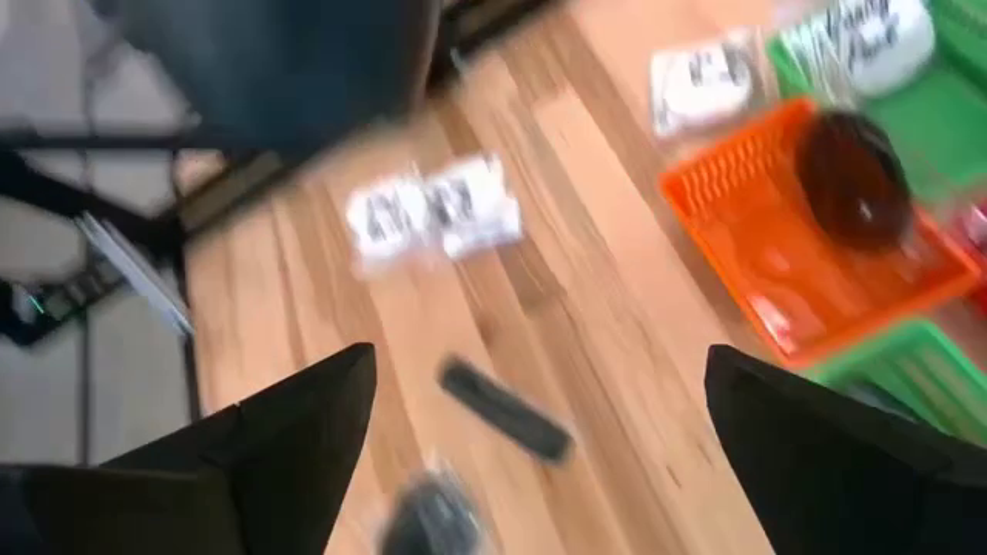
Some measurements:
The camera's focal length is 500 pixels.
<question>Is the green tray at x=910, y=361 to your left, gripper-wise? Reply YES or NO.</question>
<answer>NO</answer>
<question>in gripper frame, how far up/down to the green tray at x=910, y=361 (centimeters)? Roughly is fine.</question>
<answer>down: 10</answer>
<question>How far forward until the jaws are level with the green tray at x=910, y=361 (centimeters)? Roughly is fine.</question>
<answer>17</answer>
